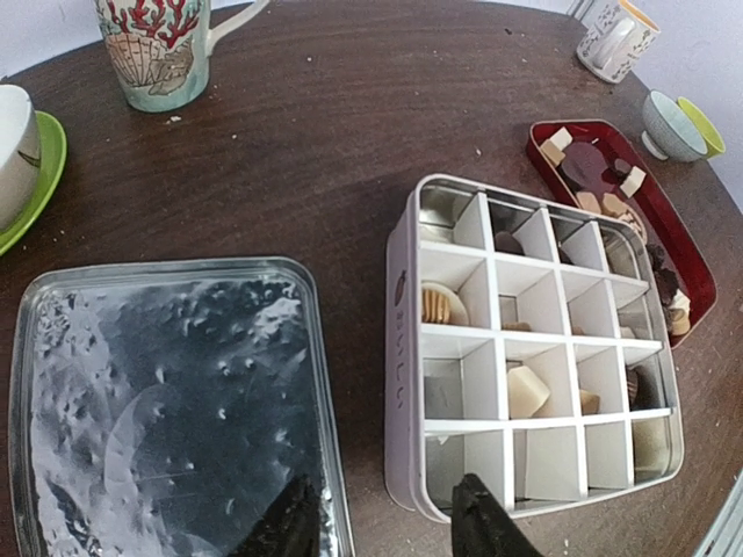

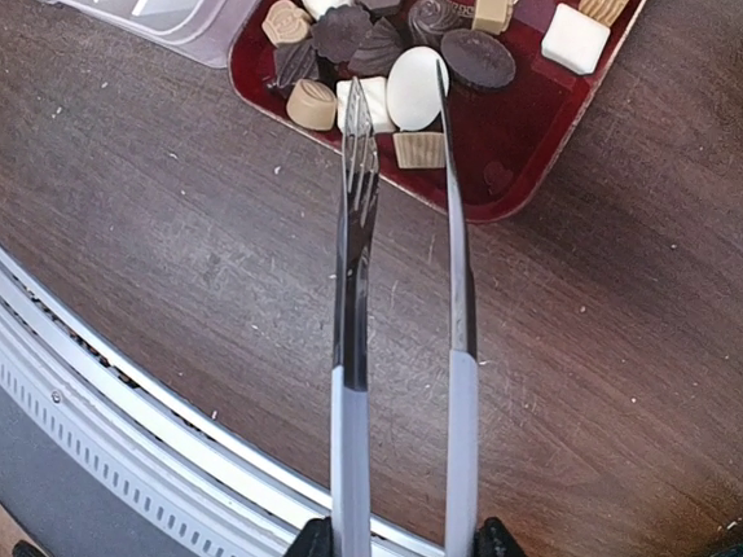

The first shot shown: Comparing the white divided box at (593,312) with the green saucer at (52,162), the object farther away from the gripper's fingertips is the green saucer.
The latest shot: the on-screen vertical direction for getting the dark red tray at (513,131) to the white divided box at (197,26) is up
